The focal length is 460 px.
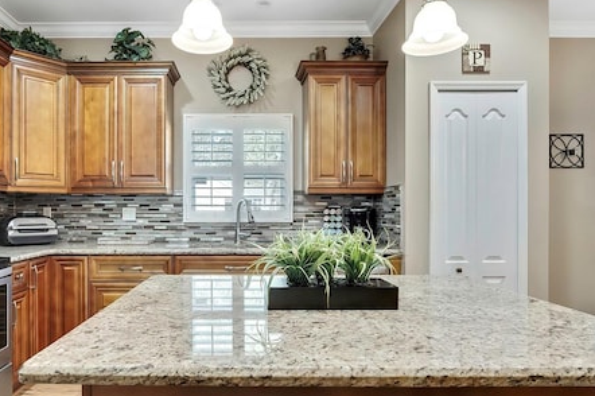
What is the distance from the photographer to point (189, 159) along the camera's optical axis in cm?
397

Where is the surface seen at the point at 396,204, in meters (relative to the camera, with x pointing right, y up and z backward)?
(0.72, -0.04, -3.45)

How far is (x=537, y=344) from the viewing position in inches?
43.8

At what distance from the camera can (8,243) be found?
3229mm

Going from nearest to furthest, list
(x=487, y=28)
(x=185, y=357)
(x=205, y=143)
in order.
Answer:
(x=185, y=357)
(x=487, y=28)
(x=205, y=143)

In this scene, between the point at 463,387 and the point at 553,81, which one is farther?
the point at 553,81

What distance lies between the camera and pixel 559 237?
4.18 m

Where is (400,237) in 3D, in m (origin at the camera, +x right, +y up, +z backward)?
(0.72, -0.28, -3.34)

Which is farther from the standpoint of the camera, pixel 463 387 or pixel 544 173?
pixel 544 173

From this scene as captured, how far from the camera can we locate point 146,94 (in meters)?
3.52

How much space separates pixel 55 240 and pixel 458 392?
338 cm

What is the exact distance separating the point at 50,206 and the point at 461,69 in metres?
3.48

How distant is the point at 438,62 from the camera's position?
3272 mm

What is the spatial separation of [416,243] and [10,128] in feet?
9.85

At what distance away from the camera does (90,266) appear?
3.19 metres

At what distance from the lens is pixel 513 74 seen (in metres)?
3.32

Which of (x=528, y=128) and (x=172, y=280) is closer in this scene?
(x=172, y=280)

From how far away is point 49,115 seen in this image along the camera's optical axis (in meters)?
3.34

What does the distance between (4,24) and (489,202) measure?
159 inches

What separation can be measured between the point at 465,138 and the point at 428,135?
25 centimetres

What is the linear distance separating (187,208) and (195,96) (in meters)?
0.99

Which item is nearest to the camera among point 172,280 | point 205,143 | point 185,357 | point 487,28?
point 185,357

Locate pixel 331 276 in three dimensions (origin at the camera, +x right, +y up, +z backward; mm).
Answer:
(104, -248, -1472)
